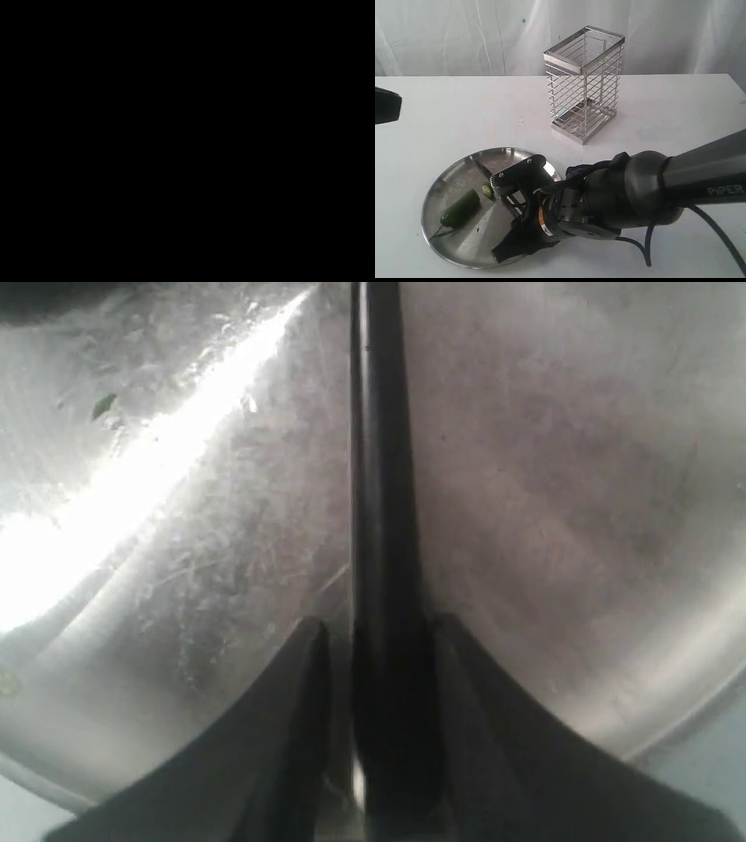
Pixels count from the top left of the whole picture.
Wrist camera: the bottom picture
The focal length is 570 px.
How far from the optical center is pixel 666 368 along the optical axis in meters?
0.13

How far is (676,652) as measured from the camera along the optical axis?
0.12 metres

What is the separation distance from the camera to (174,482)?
0.12 m

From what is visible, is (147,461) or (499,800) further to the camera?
(147,461)

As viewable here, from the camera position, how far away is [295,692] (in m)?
0.09

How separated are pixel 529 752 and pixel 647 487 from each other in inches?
3.00

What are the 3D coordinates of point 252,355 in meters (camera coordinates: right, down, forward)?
(-0.027, -0.041, 0.130)

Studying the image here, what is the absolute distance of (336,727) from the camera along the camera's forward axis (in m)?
0.12

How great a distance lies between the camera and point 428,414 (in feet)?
0.42

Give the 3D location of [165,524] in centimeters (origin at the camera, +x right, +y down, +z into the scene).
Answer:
(-4.3, -0.3, 12.1)

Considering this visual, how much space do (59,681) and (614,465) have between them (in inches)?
4.89

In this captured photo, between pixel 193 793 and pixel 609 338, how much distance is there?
12.2 cm

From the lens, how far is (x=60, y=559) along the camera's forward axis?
120 mm

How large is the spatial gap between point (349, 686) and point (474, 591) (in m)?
0.03

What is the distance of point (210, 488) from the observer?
122 mm

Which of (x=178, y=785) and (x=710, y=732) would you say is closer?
(x=178, y=785)

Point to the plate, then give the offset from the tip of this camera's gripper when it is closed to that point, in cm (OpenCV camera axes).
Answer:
(560, 516), offset (3.9, -3.8, 0.4)

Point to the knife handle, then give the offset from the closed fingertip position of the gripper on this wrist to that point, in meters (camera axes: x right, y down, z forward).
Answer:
(379,516), offset (0.000, -0.038, 0.006)

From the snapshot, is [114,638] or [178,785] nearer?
[178,785]
